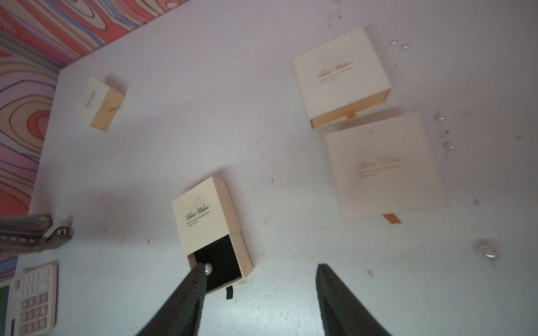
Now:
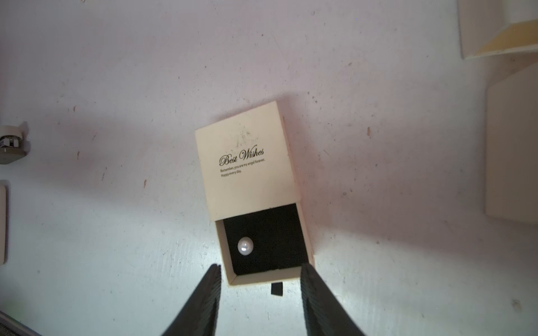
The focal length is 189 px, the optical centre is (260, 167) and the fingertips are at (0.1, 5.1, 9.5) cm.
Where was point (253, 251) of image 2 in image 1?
[213, 272]
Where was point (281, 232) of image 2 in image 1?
[225, 255]
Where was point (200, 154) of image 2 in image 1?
[175, 215]
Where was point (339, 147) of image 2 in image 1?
[258, 193]
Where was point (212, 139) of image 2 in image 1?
[181, 205]
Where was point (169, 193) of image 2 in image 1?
[163, 245]
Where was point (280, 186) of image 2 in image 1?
[219, 225]
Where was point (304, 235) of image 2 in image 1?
[237, 254]
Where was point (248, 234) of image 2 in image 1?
[208, 260]
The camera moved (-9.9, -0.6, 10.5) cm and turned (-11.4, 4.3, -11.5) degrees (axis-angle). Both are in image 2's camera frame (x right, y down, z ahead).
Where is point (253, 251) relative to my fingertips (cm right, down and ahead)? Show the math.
Match in image 1: (213, 272)
Lens distortion: small
Without the rotation = (213, 272) rotated by (11.4, -4.3, 11.5) degrees = (187, 217)
Shift in x = 187 - 253 = -66 px
Pixels from centre = 187 - 260 = -73 px
Depth = (focal length · move right - pixels from centre · move ahead) / shift = (189 · (-9.9) - (-73) · 10.5) / (-66) = (-1871.1 - (-766.5)) / (-66) = -1104.6 / (-66) = 16.7 cm
Right of the camera ≈ -0.6 cm
Down from the camera ≈ 6.9 cm
From the fingertips = (right, down, depth) - fingertips = (-0.6, 6.9, 16.7) - (0.1, 5.1, 9.5) = (-0.7, 1.8, 7.2) cm
Between the fingers? no
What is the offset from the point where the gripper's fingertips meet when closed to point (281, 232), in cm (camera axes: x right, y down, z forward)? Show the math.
Match in image 1: (225, 255)
Lens distortion: small
Without the rotation = (225, 255) rotated by (11.4, -4.3, 11.5) degrees = (200, 205)
Shift in x = 200 - 281 = -81 px
Pixels from centre = 200 - 260 = -60 px
Depth = (focal length · move right - pixels from centre · move ahead) / shift = (189 · (-9.9) - (-60) · 10.5) / (-81) = (-1871.1 - (-630)) / (-81) = -1241.1 / (-81) = 15.3 cm
Right of the camera ≈ 1.7 cm
Down from the camera ≈ 4.9 cm
From the fingertips = (right, down, depth) - fingertips = (1.7, 4.9, 15.3) - (0.1, 5.1, 9.5) = (1.6, -0.2, 5.8) cm
Between the fingers? no
